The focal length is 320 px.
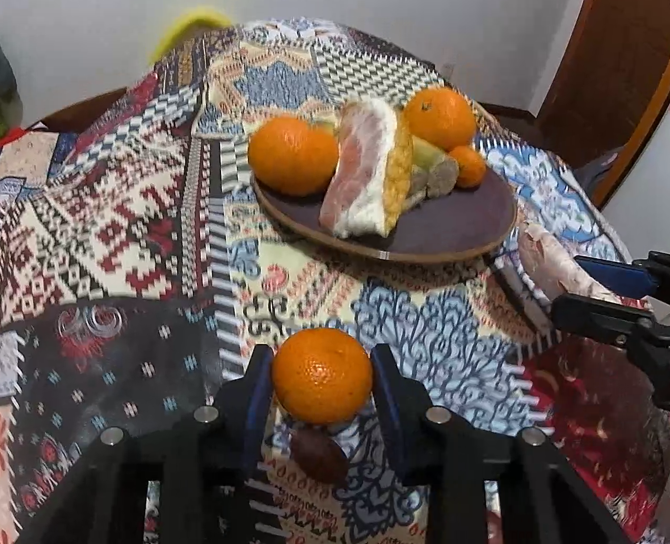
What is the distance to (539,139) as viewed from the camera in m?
1.757

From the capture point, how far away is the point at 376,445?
0.129 metres

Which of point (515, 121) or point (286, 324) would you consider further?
point (515, 121)

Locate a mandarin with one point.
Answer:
(322,376)

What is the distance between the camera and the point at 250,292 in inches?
6.50

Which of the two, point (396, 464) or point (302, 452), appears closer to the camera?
point (396, 464)

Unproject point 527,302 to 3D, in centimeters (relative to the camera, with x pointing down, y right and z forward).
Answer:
(2.0, 12.8, 18.7)

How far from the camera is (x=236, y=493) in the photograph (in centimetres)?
10.2

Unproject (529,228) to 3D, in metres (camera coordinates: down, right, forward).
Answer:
(-0.023, 0.105, 0.151)

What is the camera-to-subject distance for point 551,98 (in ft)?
5.194

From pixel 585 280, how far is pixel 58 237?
0.303m

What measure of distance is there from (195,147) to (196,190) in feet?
0.233

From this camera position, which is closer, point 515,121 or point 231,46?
point 231,46

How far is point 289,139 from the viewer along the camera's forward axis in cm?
18.9

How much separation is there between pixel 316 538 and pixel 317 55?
559 mm

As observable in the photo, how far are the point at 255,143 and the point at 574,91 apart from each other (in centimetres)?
223.9

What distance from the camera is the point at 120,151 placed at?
0.707ft

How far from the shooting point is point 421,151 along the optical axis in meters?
0.218
